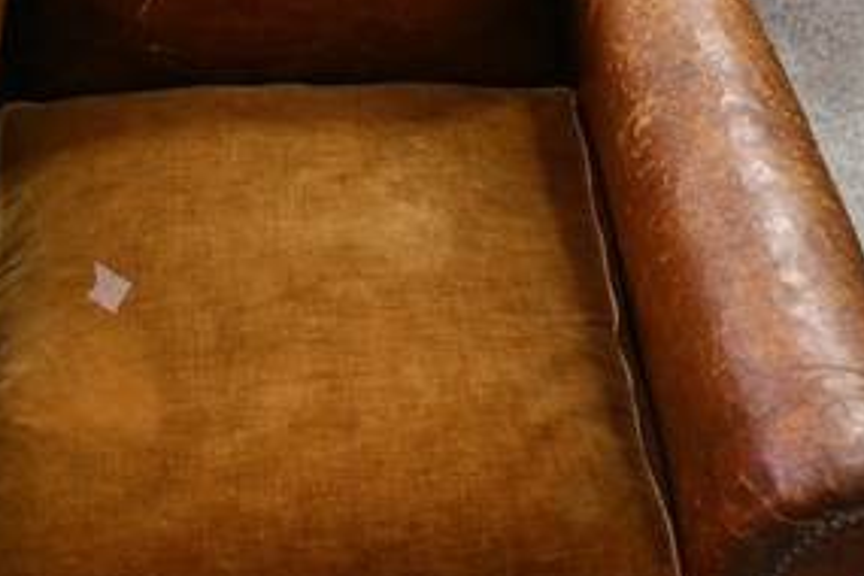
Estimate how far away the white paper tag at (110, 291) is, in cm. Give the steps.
Endpoints: (93, 268), (130, 291)
Physical span ≈ 3.2 cm
Apparent span = √((130 - 93)² + (291 - 268)²) = 44 px
Focal length ≈ 1440 px
Depth = focal length · physical span / apparent span = 1440 · 3.2 / 44 = 104.7 cm
